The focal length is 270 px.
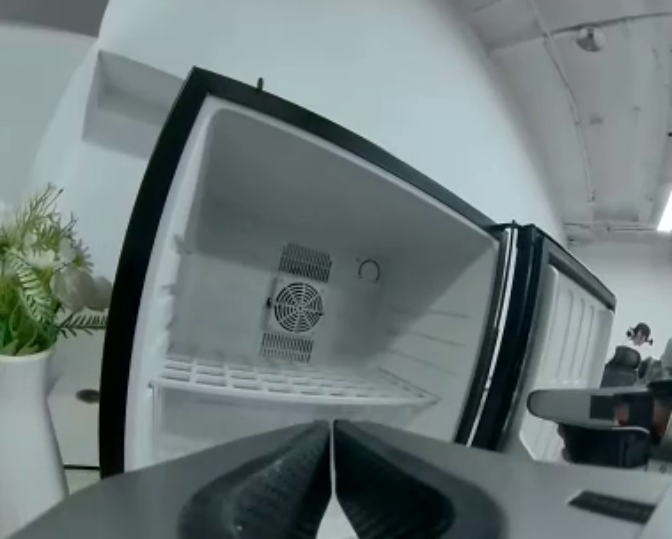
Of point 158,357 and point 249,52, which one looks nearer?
point 158,357

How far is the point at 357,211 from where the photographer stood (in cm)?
32.3

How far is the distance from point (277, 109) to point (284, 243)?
22.7 cm

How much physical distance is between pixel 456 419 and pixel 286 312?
0.934 ft

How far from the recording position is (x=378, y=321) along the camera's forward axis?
48.2cm

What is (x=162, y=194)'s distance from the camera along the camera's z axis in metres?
0.16

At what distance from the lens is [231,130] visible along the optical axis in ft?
0.65

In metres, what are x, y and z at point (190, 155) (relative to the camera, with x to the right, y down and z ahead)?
(-0.102, -0.083, 0.169)

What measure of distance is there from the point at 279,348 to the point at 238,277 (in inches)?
5.00

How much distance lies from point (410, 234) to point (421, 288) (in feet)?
0.34

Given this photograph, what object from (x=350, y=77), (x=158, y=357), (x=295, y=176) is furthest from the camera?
(x=350, y=77)

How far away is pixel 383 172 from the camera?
0.24 metres

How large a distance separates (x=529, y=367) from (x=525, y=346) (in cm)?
3.3

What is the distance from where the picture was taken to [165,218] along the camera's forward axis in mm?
162

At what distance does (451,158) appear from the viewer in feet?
2.56

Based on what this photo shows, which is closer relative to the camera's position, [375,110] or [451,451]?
[451,451]

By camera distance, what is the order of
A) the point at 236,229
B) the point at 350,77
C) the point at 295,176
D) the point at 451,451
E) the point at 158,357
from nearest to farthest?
the point at 451,451, the point at 158,357, the point at 295,176, the point at 236,229, the point at 350,77

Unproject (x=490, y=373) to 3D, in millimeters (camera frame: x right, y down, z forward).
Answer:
(196, 128, 297)

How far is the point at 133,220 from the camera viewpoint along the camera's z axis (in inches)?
5.97

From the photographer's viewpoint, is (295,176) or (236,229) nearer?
(295,176)

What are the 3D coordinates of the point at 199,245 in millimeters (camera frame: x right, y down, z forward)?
(-186, -35, 341)

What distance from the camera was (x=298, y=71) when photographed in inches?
21.81

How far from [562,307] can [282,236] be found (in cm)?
43.1
